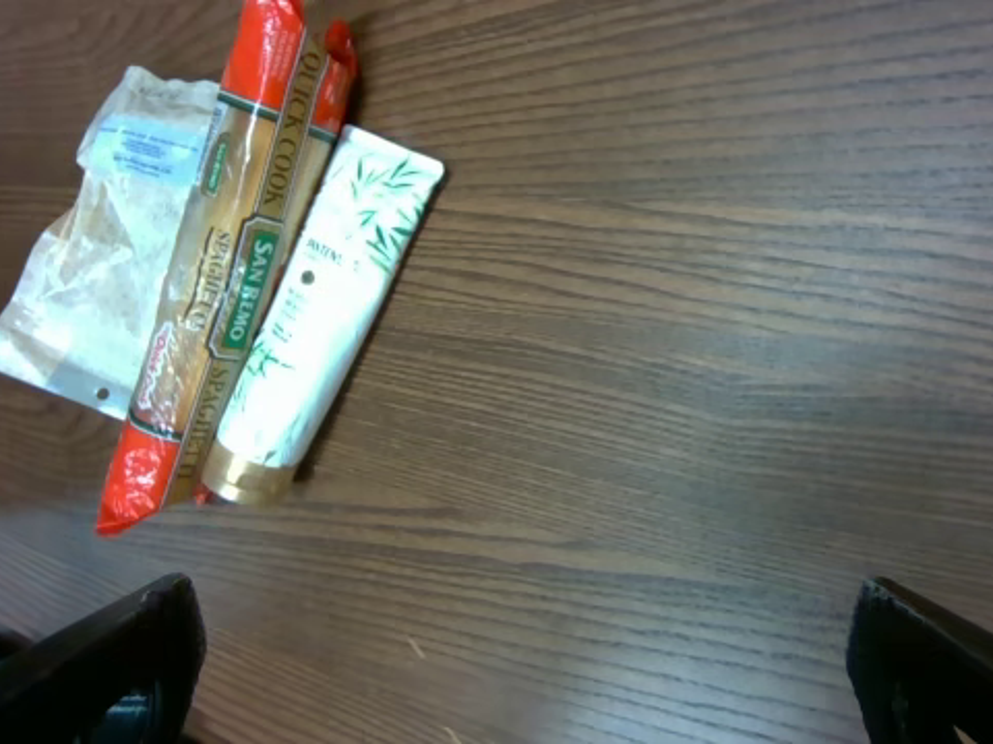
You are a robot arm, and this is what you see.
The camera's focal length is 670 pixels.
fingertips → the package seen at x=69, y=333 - 45 cm
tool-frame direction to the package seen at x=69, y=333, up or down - down
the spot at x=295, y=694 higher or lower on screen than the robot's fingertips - lower
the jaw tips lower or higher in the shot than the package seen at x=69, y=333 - lower
